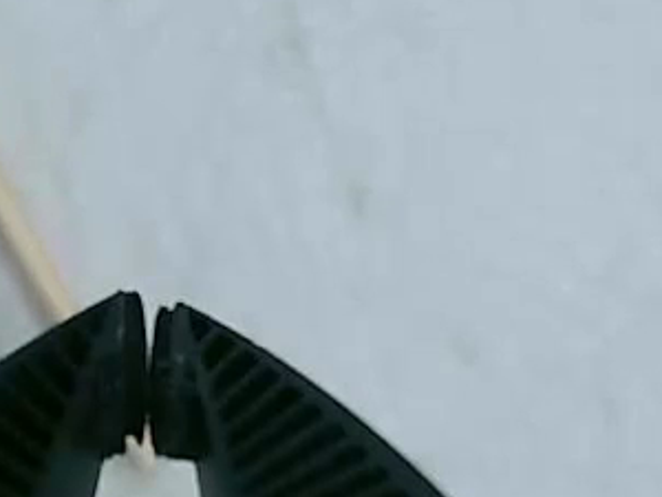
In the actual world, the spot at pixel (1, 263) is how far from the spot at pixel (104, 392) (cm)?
8.1 centimeters
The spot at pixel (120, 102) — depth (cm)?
19.6 centimeters
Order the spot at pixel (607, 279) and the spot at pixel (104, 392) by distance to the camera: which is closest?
The spot at pixel (104, 392)
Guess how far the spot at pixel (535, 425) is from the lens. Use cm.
19.6 centimeters
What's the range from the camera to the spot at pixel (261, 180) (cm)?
19.7 centimeters
